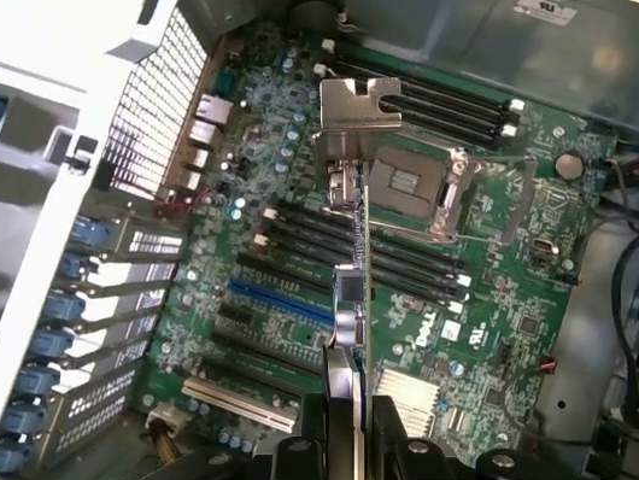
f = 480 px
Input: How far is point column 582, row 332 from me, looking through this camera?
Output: About 0.356 metres from the camera.
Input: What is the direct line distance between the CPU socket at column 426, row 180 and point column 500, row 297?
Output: Straight line: 0.102 metres.
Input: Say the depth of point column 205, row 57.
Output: Approximately 0.331 metres.
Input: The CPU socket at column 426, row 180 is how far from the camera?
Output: Maybe 0.358 metres.
